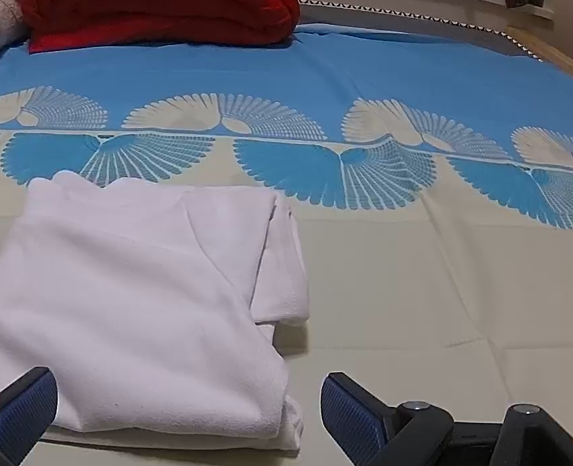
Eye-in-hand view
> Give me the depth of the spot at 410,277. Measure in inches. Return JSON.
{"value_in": 17.8}
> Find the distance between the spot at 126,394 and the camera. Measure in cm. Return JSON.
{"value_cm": 26.9}
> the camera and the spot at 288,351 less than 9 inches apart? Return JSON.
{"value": false}
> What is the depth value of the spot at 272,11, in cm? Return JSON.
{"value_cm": 96.4}
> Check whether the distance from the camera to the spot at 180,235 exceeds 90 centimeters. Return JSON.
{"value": false}
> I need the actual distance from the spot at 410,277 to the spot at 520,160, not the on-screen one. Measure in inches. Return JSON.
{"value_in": 15.2}
